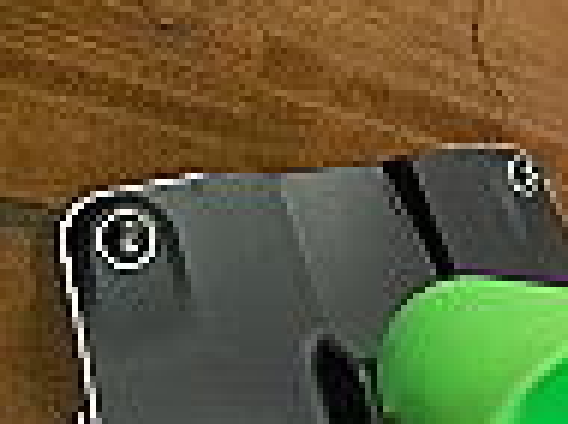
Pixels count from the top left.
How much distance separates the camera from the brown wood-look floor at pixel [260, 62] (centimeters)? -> About 97.2 centimeters
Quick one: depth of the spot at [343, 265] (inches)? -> About 23.3 inches
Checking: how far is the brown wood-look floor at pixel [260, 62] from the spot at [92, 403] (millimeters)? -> About 690 millimeters
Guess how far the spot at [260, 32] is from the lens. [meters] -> About 0.990 meters
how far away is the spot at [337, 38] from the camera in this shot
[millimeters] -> About 1066 millimeters
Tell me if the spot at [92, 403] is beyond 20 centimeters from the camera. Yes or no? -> Yes
